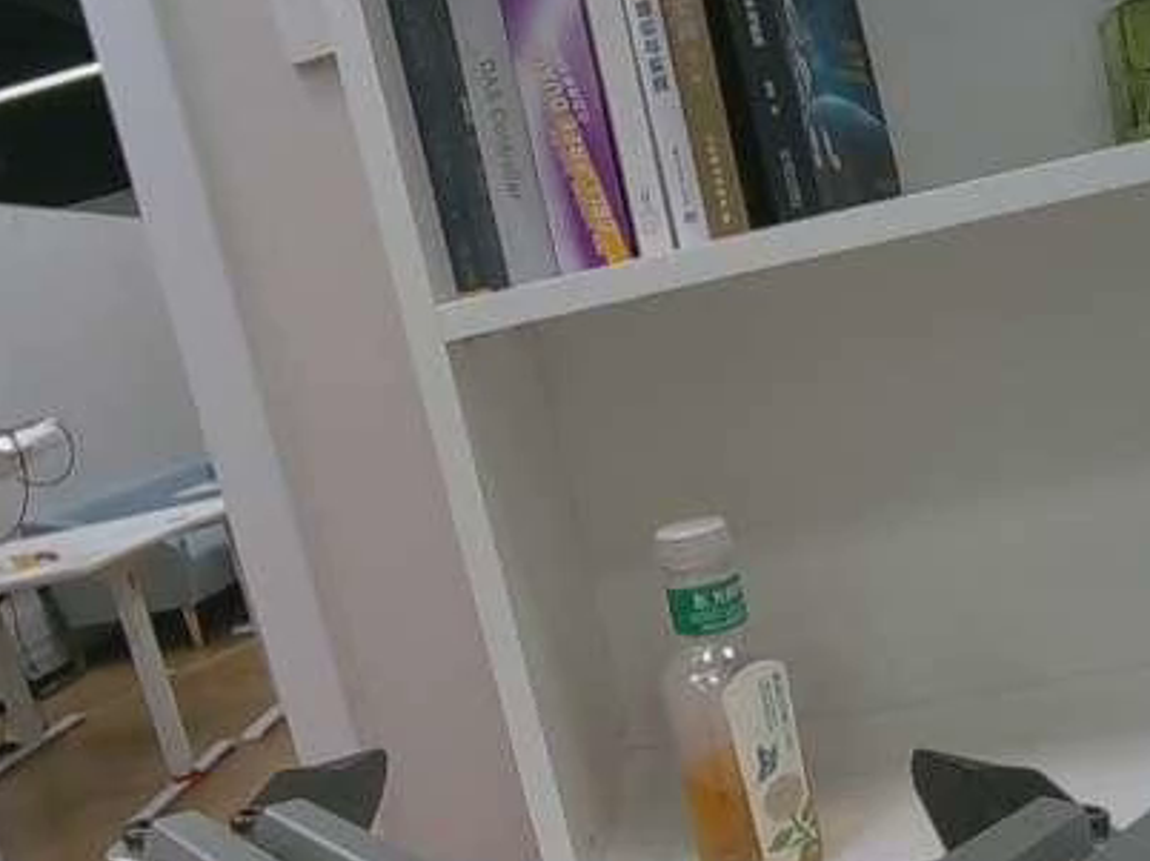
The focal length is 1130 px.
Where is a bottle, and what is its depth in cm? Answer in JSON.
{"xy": [750, 810], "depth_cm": 58.4}
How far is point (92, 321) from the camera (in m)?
5.523
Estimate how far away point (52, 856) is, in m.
2.891
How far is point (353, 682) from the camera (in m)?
0.852
